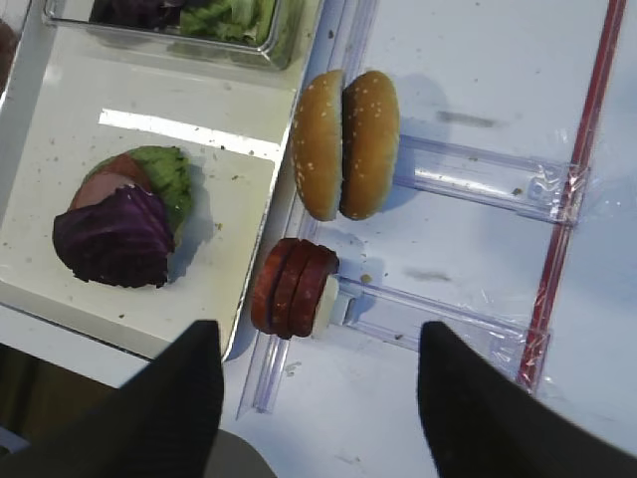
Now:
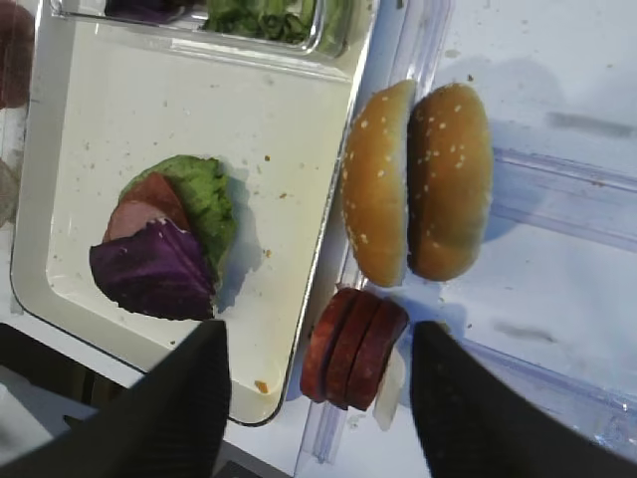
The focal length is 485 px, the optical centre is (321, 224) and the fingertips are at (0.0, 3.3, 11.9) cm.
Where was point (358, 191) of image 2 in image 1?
[306, 130]
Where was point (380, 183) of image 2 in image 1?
[323, 120]
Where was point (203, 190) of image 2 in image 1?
[166, 169]
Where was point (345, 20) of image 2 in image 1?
[291, 41]
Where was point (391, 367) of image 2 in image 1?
[327, 290]
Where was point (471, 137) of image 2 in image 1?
[385, 97]
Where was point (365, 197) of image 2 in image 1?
[312, 133]
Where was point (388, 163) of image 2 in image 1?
[329, 107]
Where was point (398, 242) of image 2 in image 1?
[335, 169]
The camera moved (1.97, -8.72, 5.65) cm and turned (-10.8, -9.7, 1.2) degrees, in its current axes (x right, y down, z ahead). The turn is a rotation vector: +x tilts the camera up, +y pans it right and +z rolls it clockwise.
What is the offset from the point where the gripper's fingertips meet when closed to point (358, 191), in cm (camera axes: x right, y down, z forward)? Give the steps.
Match in image 1: (306, 130)
Lens distortion: small
Without the rotation = (306, 130) rotated by (10.8, 9.7, -1.2) degrees = (387, 28)
Shift in y = 28 - 191 = -163 px
Pixels from centre = 28 - 224 = -196 px
Depth = (focal length * move down - pixels from centre * move ahead) / shift = (485 * (-8.72) - (-196) * 5.65) / (-163) = (-4229.2 - (-1107.4)) / (-163) = -3121.8 / (-163) = 19.2 cm
Right of the camera = (x - centre x) * depth / focal length = (358 - 321) * 19.2 / 485 = 1.5 cm
Down from the camera = (y - centre y) * depth / focal length = (191 - 224) * 19.2 / 485 = -1.3 cm
Offset = (right, down, depth) - fingertips = (1.5, -1.3, 19.2) - (0.0, 3.3, 11.9) = (1.5, -4.6, 7.3) cm
Between the fingers? no
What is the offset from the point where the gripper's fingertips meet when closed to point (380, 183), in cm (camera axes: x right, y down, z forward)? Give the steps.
Match in image 1: (323, 120)
Lens distortion: small
Without the rotation = (323, 120) rotated by (10.8, 9.7, -1.2) degrees = (406, 15)
Shift in y = 15 - 183 = -168 px
Pixels from centre = 15 - 224 = -209 px
Depth = (focal length * move down - pixels from centre * move ahead) / shift = (485 * (-8.72) - (-209) * 5.65) / (-168) = (-4229.2 - (-1180.85)) / (-168) = -3048.35 / (-168) = 18.1 cm
Right of the camera = (x - centre x) * depth / focal length = (380 - 321) * 18.1 / 485 = 2.2 cm
Down from the camera = (y - centre y) * depth / focal length = (183 - 224) * 18.1 / 485 = -1.5 cm
Offset = (right, down, depth) - fingertips = (2.2, -1.5, 18.1) - (0.0, 3.3, 11.9) = (2.2, -4.8, 6.2) cm
Between the fingers? no
